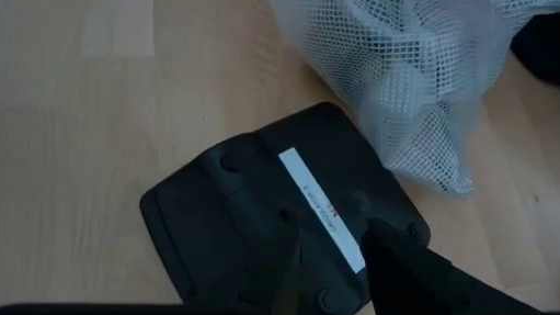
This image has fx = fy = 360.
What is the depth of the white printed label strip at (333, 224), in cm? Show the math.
Physical size: about 7.6 cm
Edge pixels: (285, 150), (362, 268)
Size in pixels = sqrt((362 - 285)^2 + (268 - 150)^2) = 141 px
Depth = focal length * physical size / size in pixels = 360 * 7.6 / 141 = 19.4 cm
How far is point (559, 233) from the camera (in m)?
0.263
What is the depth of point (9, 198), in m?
0.185
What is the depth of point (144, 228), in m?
0.196
